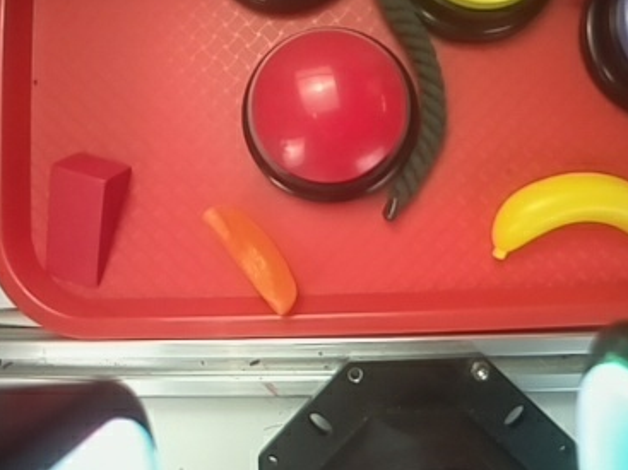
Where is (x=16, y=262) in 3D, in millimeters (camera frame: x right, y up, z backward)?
(-150, -14, -294)

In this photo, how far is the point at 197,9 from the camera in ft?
0.970

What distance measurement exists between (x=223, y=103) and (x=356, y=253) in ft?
0.340

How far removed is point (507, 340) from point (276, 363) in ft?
0.375

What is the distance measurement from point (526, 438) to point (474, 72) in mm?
184

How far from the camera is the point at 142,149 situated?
11.71 inches

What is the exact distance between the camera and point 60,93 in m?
0.301

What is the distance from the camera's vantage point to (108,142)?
0.299 metres

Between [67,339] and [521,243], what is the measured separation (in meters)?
0.234

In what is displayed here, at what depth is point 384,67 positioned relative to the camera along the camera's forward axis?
25.3cm

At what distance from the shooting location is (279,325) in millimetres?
279

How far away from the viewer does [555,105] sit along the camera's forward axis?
0.281 m

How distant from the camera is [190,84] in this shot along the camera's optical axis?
0.970 ft

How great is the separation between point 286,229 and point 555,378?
0.503 feet

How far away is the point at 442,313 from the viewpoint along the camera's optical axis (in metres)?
0.271

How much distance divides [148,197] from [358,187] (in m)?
0.109

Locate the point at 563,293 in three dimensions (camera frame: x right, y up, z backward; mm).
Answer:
(126, -30, -276)

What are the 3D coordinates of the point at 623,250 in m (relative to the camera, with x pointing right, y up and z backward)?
(0.160, -0.009, -0.278)
